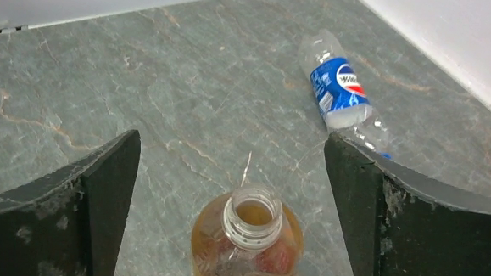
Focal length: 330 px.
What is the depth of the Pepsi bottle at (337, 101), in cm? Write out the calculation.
True span ~ 6.1 cm
Opposite edges: (320, 111), (362, 88)
Span in the image = sqrt((362 - 320)**2 + (111 - 88)**2) = 48 px
Depth = focal length * true span / span in the image = 330 * 6.1 / 48 = 41.9 cm
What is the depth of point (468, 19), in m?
0.519
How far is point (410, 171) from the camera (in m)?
0.098
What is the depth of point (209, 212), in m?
0.195
